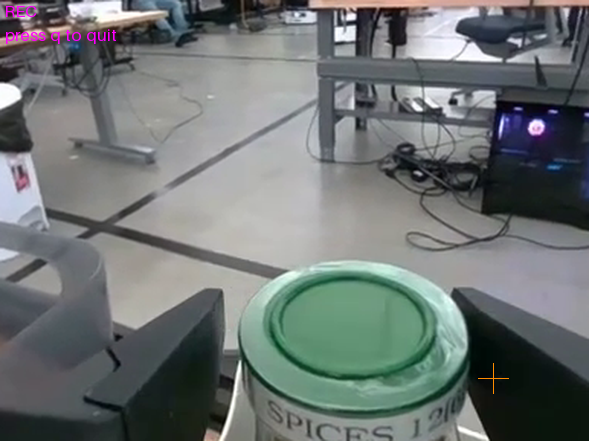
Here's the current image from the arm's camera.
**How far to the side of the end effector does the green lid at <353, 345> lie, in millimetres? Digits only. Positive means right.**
1

